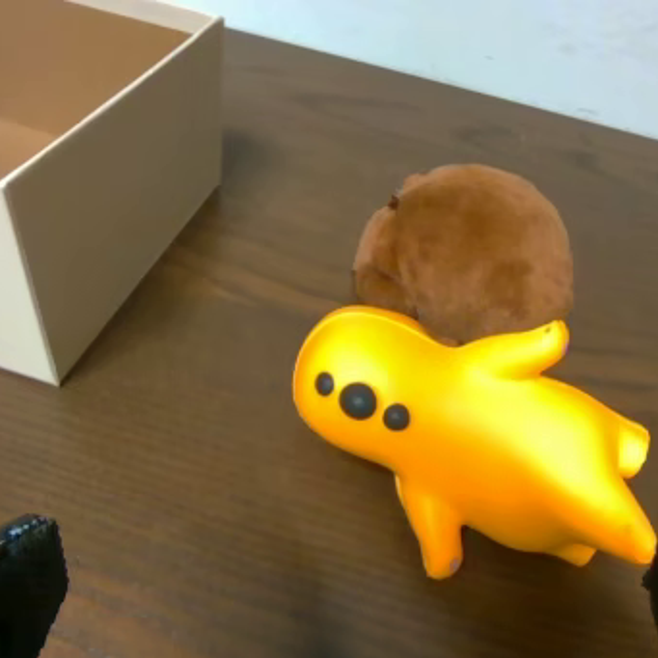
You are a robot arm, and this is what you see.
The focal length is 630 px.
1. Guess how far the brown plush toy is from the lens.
about 11.0 inches
